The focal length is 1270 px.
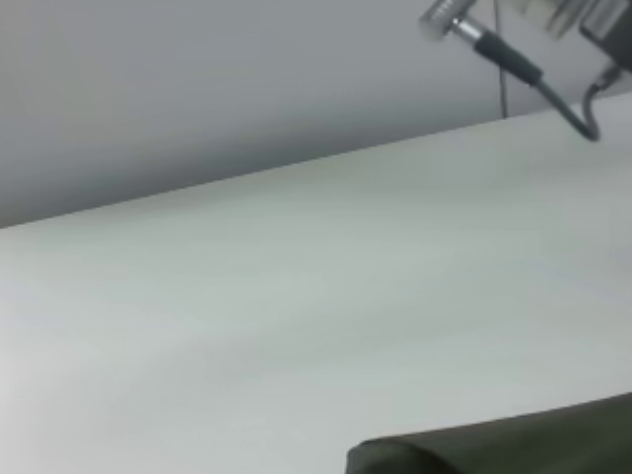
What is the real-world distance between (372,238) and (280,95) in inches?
6.74

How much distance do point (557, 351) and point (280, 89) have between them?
0.342 metres

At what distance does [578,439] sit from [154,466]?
18.3 cm

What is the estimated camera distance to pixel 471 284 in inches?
26.51

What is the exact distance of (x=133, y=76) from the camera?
33.33 inches

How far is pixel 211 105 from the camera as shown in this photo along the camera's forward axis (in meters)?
0.866

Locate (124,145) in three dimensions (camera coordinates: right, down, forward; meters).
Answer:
(-0.131, -0.063, 0.867)

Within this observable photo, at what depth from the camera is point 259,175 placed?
867 millimetres

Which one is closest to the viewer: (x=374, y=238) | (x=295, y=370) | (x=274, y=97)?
(x=295, y=370)

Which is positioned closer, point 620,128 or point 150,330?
point 150,330

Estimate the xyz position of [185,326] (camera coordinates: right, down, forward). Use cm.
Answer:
(-7.0, 4.8, 67.7)

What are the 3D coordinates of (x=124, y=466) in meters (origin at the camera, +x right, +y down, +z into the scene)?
(-0.085, 0.102, 0.562)

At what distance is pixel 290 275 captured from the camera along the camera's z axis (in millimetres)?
713

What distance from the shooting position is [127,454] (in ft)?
1.874

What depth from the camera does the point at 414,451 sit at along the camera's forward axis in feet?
1.701

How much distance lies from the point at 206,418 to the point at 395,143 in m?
0.347

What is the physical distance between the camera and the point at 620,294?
0.640 metres

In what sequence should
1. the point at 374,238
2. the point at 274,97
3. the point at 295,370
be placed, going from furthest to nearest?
the point at 274,97, the point at 374,238, the point at 295,370

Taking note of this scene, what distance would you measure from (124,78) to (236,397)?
318mm

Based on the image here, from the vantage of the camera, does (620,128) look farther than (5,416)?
Yes

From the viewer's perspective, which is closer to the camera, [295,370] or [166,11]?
[295,370]

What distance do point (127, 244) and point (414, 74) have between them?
0.240 m

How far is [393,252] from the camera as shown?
2.370 ft
